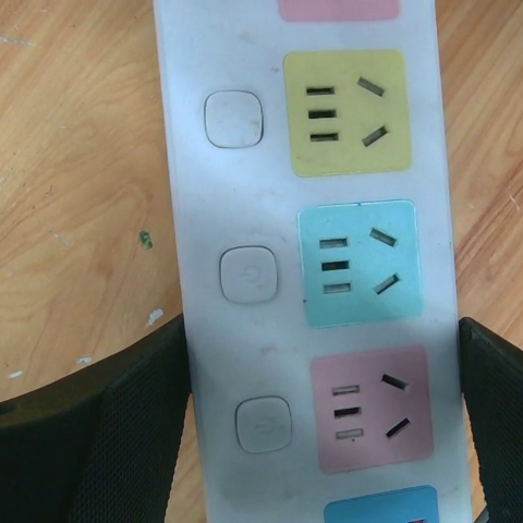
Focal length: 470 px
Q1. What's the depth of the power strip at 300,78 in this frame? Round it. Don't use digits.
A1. twelve centimetres

